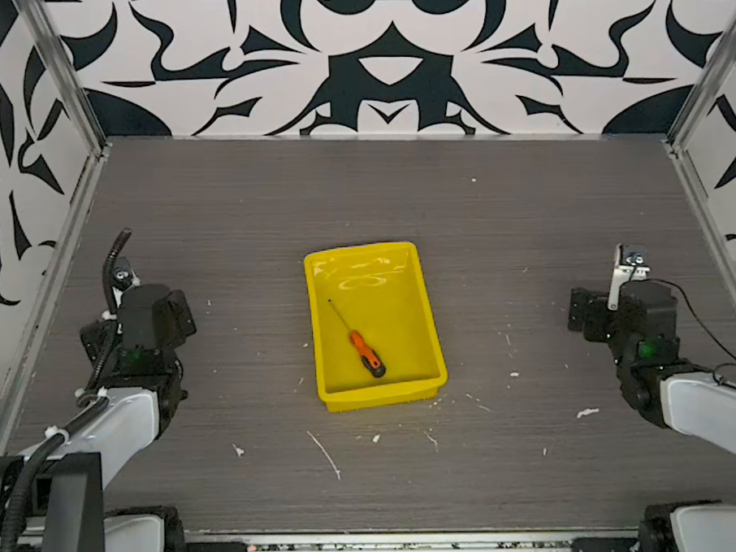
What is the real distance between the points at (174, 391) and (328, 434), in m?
0.27
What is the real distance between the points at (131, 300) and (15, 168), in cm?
46.4
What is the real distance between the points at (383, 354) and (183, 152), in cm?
62.6
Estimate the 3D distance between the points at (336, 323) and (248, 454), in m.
0.23
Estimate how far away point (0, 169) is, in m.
0.97
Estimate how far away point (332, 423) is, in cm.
88.2
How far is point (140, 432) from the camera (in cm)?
63.2
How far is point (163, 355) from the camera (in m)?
0.70
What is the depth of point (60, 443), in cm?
49.1
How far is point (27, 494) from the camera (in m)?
0.47
